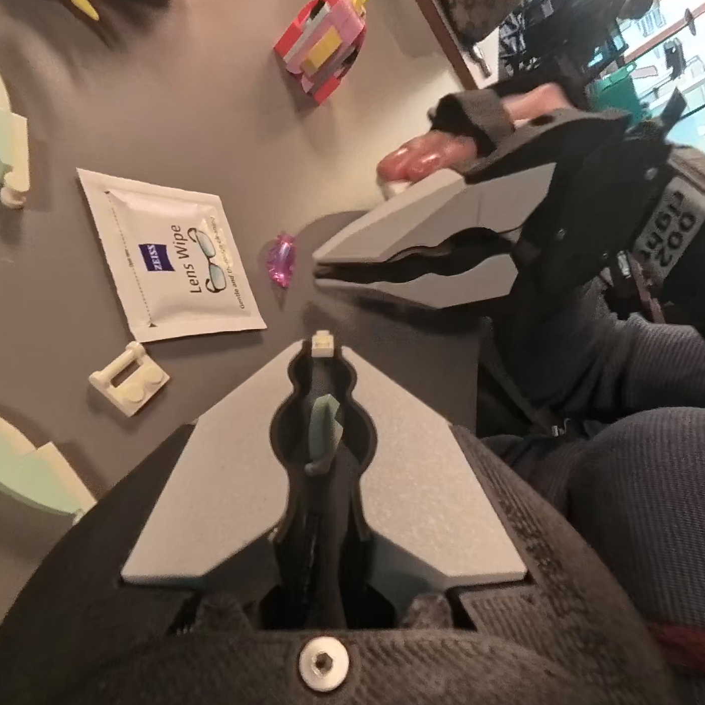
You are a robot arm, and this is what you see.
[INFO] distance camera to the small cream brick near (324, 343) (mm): 141
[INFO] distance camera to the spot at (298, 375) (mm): 118
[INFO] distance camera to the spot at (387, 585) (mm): 70
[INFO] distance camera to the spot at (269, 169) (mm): 192
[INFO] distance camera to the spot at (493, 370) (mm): 540
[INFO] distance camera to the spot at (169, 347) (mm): 123
